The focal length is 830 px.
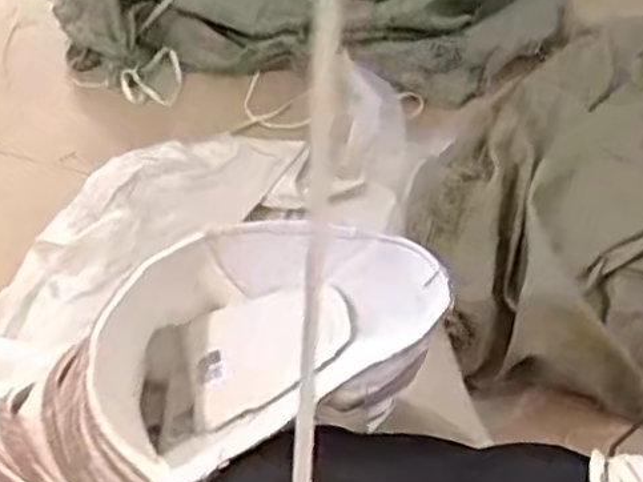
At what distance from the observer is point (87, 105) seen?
125.7cm

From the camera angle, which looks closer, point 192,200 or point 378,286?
point 378,286

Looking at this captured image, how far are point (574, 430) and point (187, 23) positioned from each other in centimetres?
80.4

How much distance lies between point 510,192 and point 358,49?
14.13 inches

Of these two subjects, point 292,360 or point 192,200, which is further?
point 192,200

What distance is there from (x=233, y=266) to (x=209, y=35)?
73.0 cm

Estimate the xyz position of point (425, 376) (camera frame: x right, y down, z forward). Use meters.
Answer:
(0.110, 0.140, 0.853)

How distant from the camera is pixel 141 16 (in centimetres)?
127.7

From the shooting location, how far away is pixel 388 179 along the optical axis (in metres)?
0.993

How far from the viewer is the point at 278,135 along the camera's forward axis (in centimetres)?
109.7

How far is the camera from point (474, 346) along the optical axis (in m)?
0.875

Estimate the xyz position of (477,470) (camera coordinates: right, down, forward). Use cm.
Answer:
(9.2, 13.5, 47.9)

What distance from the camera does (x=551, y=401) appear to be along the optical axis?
33.71 inches

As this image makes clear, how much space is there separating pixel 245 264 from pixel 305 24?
68.1 cm

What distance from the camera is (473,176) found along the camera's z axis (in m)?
0.973

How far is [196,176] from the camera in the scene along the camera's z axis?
3.356 feet

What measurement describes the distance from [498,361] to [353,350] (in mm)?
359

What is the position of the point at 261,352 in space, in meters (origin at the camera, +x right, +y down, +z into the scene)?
(-0.040, 0.078, 0.595)

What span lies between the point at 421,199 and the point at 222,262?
39.4 centimetres

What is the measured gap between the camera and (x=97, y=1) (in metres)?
1.241
